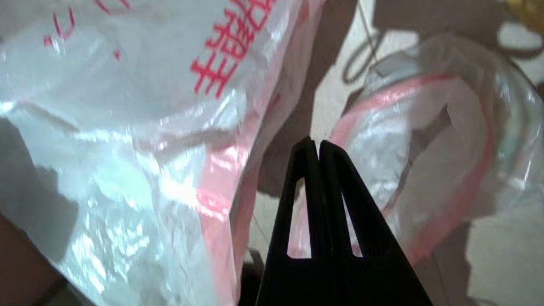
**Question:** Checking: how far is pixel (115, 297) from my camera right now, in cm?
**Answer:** ~32.0 centimeters.

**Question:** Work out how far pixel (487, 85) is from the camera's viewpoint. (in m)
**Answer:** ~0.365 meters.

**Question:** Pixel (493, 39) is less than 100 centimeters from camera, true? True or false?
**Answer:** True.

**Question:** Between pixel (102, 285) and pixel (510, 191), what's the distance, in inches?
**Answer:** ~17.8 inches.

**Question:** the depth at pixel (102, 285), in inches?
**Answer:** ~12.5 inches.

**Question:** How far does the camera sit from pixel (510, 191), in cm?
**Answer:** ~38.9 centimeters.

